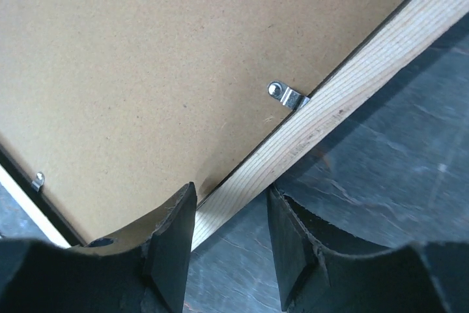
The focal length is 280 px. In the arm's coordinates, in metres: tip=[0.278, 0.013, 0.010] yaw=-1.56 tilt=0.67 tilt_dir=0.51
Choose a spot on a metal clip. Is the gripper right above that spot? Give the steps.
Metal clip: at (292, 99)
Spot straight below the gripper: (231, 189)
Offset right in the image ≈ 0.028 m
Offset up in the image ≈ 0.048 m
Image right, in the arm's axes = (cos(yaw), sin(yaw)) = (cos(-1.56), sin(-1.56)) = (0.011, -1.000)
Image up, in the arm's axes = (-sin(yaw), cos(yaw)) = (1.000, 0.011)
Move = offset right × image right + offset up × image up = 0.028 × (0.011, -1.000) + 0.048 × (1.000, 0.011) = (0.048, -0.027) m
Goal = tip + move = (0.278, 0.013) + (0.048, -0.027) = (0.326, -0.014) m
Distance to move = √(0.048² + (-0.027)²) = 0.055 m
Lined up (within 0.02 m)? 0.055 ≥ 0.02, so no
